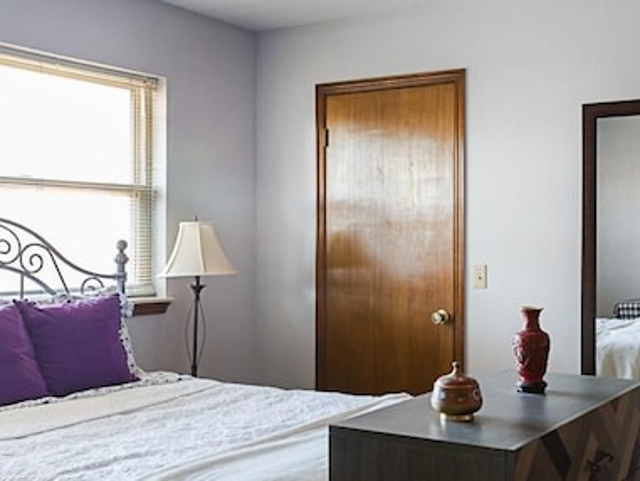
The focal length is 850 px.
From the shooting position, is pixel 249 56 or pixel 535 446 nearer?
pixel 535 446

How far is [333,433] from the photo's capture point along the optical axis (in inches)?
74.9

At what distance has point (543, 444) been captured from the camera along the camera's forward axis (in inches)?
70.9

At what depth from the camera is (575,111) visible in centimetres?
375

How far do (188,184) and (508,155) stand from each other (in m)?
1.61

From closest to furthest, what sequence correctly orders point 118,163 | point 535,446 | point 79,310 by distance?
1. point 535,446
2. point 79,310
3. point 118,163

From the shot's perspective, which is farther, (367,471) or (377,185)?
(377,185)

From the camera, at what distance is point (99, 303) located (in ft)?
11.3

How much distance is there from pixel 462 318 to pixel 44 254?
6.31 ft

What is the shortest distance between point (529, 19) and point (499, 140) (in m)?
0.57

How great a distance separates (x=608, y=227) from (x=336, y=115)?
5.17 ft

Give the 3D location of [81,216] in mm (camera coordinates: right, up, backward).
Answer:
(-1078, 109, -3955)

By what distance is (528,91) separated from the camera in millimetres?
3883

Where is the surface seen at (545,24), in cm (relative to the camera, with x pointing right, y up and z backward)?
(103, 99, -384)

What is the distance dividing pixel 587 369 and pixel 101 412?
2.08 meters

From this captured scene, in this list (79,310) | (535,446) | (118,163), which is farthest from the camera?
(118,163)

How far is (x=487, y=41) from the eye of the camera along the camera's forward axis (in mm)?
4006

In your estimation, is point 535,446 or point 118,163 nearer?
point 535,446

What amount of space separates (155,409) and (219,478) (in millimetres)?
996

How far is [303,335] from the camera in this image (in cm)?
462

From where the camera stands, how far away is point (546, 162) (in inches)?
151

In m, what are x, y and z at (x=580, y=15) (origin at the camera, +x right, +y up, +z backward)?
(1.16, 1.00, -3.74)

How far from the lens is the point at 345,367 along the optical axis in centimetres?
447
